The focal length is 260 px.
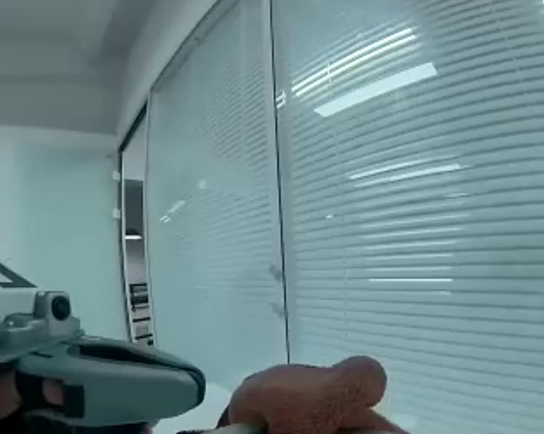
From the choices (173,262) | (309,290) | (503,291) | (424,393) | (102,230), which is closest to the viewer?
(503,291)

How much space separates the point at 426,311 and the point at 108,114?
272.7 cm

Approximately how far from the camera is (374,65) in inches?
21.72

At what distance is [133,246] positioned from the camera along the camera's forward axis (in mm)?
2273

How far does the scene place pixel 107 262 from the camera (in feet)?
6.668

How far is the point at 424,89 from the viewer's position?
465mm

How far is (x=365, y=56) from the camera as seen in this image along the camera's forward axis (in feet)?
1.865

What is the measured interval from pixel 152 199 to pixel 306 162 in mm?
1056

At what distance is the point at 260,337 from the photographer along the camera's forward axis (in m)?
0.720

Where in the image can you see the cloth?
[297,405]

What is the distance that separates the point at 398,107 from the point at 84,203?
91.34 inches

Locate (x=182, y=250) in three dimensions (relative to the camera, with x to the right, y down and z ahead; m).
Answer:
(-0.390, 0.132, 1.122)

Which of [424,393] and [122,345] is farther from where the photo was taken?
[424,393]

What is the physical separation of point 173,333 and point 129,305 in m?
1.175

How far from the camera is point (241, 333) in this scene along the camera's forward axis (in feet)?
2.577

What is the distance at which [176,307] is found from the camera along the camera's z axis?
114.0cm

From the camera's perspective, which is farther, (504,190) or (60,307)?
(504,190)

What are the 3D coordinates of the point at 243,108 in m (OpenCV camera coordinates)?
(-0.094, -0.353, 0.875)
